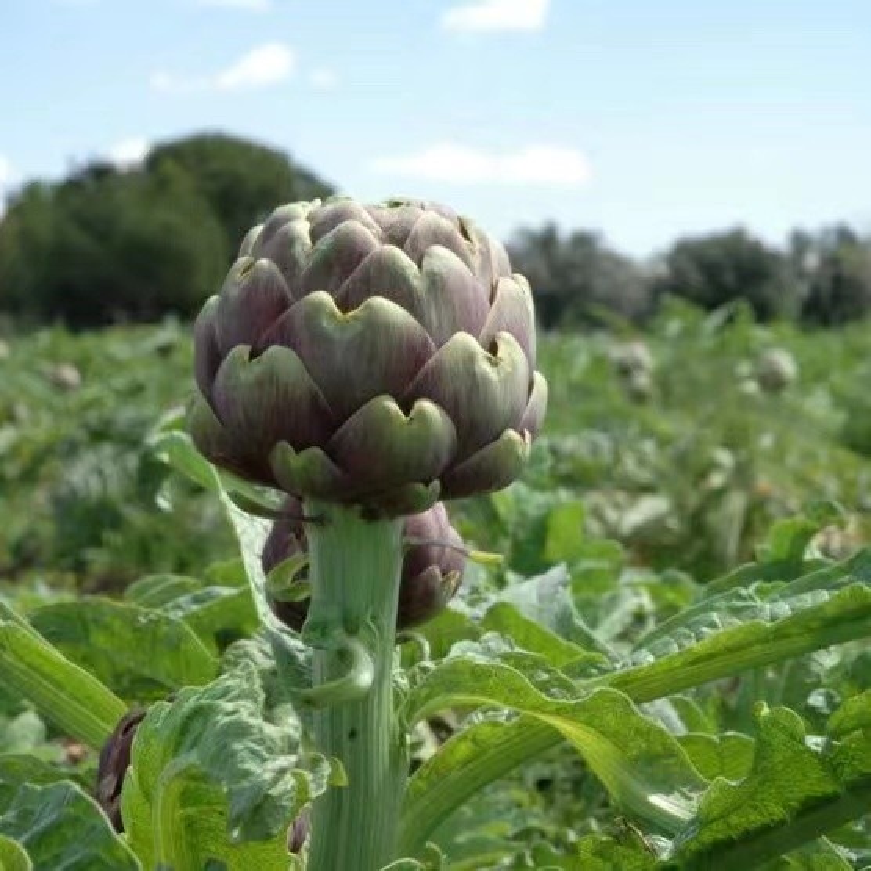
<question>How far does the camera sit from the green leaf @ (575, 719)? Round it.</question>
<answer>0.76 m</answer>
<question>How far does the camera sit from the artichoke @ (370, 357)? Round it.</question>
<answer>0.72 m</answer>
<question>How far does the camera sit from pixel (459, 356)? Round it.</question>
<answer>0.73 m</answer>
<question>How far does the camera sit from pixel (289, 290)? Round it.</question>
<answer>0.73 m</answer>
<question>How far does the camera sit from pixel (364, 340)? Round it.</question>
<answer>0.72 m</answer>
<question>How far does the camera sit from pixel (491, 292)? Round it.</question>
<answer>0.75 m</answer>
